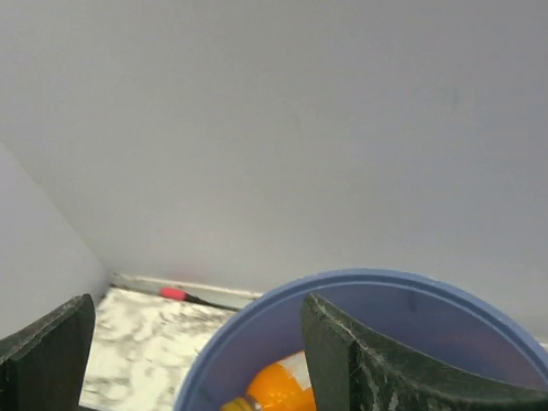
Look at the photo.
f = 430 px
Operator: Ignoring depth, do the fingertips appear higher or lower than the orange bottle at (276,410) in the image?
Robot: higher
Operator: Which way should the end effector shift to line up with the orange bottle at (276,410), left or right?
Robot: right
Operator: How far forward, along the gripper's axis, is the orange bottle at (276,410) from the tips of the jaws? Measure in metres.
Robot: 0.036 metres
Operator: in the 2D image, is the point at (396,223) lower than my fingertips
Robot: no
